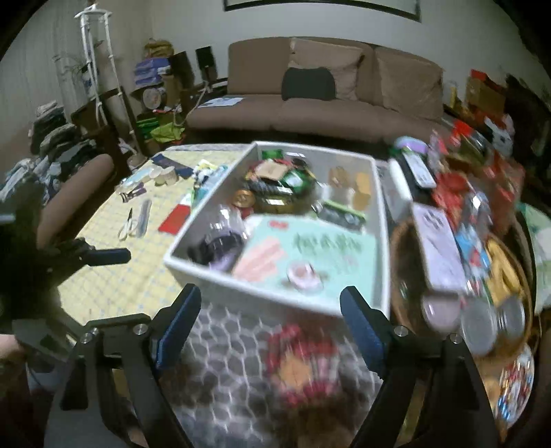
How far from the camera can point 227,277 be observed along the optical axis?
10.22 inches

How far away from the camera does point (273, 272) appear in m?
0.294

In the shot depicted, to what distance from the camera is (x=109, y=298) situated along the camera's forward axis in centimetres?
34.0

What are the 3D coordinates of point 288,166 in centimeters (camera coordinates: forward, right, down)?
(47.7, 4.1, -14.5)

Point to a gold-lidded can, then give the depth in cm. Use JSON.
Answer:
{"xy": [243, 197], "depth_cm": 43.3}

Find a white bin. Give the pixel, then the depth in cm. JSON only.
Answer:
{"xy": [220, 279], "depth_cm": 25.8}

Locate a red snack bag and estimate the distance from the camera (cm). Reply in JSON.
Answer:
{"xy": [303, 362], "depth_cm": 24.8}

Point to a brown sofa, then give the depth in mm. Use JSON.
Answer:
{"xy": [327, 100], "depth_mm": 1206}

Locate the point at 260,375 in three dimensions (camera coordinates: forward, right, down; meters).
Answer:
(0.257, -0.015, 0.213)

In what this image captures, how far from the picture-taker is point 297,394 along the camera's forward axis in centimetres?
21.3

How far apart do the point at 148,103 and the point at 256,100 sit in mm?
1132

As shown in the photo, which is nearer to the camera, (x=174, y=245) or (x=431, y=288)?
(x=431, y=288)

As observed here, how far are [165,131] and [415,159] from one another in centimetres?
165.2

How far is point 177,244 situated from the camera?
30.2cm

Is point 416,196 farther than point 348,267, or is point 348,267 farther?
point 416,196

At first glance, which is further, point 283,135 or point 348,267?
point 283,135

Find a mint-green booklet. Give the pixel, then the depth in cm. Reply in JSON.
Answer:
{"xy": [310, 252], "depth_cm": 31.2}

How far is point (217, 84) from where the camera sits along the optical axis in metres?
1.538

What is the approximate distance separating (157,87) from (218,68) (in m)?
0.609

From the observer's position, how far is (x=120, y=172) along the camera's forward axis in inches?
40.28

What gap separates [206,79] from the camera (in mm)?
1593

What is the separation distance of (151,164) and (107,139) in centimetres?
56.7
